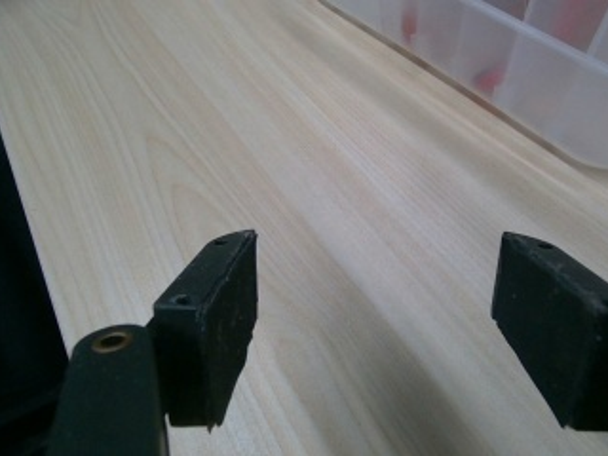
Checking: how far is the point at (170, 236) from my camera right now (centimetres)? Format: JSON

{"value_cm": 18.6}

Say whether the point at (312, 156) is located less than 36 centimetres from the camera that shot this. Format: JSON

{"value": true}

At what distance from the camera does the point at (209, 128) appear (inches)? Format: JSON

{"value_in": 8.5}

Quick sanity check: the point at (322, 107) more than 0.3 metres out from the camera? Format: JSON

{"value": false}

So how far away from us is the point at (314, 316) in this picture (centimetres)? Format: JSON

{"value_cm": 15.2}

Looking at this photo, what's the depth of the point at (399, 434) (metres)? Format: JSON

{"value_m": 0.126}

